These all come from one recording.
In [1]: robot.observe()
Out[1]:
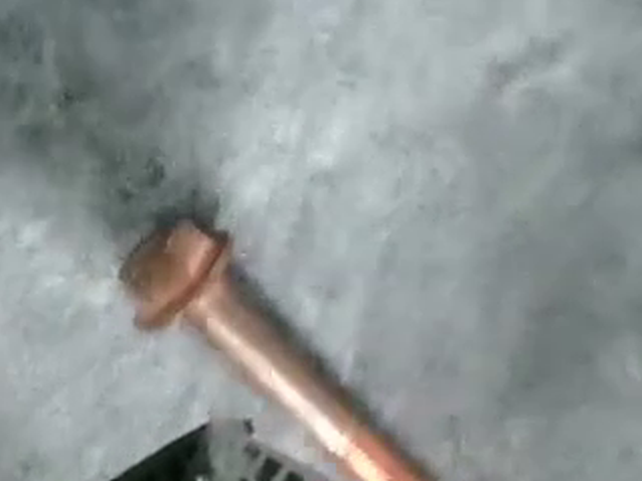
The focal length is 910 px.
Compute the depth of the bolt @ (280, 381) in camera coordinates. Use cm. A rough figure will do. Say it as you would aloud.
Fifteen centimetres
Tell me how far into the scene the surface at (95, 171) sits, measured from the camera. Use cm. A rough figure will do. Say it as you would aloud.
Fifteen centimetres
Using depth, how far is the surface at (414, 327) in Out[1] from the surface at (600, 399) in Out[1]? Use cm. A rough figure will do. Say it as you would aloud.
Four centimetres
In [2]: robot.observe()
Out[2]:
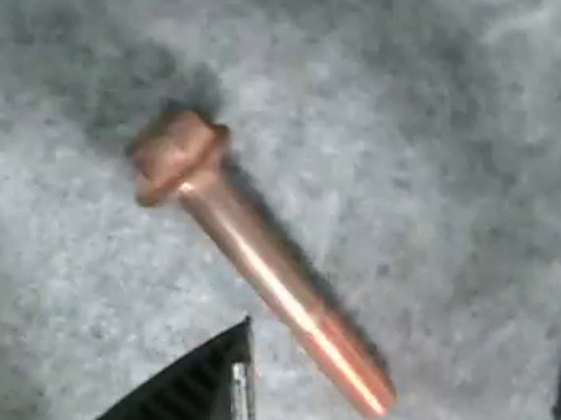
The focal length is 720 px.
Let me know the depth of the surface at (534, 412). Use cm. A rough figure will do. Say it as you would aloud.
Sixteen centimetres
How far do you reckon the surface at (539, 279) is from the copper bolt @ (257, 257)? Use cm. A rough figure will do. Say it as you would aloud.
Six centimetres
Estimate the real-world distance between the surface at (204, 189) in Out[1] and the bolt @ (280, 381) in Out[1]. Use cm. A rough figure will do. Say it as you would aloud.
Three centimetres
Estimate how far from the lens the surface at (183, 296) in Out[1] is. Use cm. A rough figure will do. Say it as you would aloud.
Fourteen centimetres
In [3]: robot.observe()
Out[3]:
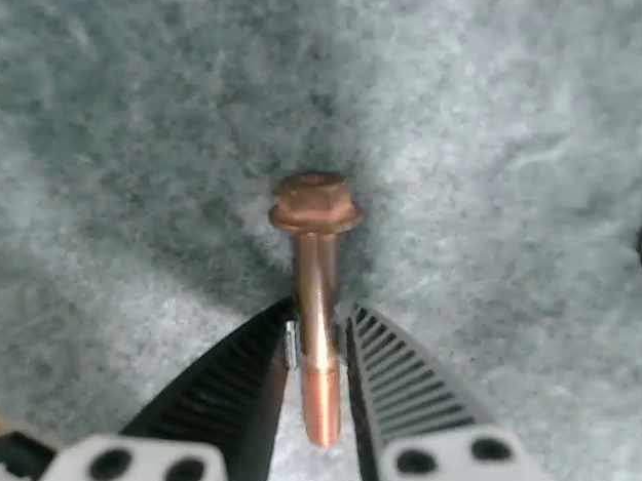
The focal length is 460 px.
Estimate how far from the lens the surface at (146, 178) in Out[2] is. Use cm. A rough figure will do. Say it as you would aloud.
Thirteen centimetres
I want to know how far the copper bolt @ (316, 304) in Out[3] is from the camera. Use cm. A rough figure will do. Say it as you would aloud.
Eleven centimetres
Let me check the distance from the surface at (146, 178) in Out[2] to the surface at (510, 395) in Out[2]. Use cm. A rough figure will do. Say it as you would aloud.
Nine centimetres
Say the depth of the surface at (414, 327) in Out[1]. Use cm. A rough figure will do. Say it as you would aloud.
Sixteen centimetres
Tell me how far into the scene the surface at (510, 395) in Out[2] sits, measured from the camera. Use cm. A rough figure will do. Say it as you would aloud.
Sixteen centimetres
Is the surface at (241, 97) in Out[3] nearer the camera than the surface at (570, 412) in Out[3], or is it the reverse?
The surface at (241, 97) in Out[3]
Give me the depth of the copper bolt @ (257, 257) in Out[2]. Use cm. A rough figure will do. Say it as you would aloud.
Fourteen centimetres
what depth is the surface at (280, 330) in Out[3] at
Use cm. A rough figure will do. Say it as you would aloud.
Eleven centimetres
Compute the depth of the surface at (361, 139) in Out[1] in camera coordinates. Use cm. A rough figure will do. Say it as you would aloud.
Fifteen centimetres
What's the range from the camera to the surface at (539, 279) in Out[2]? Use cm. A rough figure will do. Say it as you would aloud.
Fifteen centimetres
